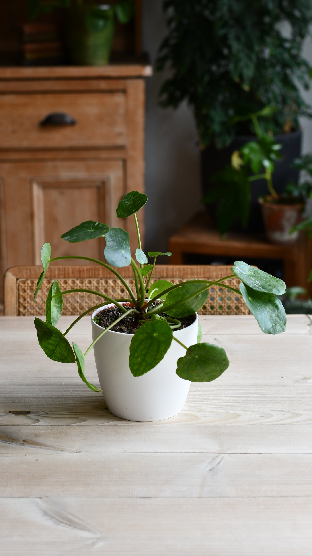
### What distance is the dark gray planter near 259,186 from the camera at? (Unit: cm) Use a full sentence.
The distance between the lens and the dark gray planter near 259,186 is 239.1 centimetres.

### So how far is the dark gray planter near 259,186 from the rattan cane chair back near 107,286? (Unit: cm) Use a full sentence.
The straight-line distance between the dark gray planter near 259,186 and the rattan cane chair back near 107,286 is 106.7 centimetres.

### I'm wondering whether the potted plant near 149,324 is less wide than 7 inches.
no

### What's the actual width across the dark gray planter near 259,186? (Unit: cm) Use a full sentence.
In reality, the dark gray planter near 259,186 is 30.6 centimetres wide.

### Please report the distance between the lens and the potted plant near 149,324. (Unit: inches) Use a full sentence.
Along the camera's viewing axis, the potted plant near 149,324 is 39.9 inches out.

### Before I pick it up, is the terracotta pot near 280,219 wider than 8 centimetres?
yes

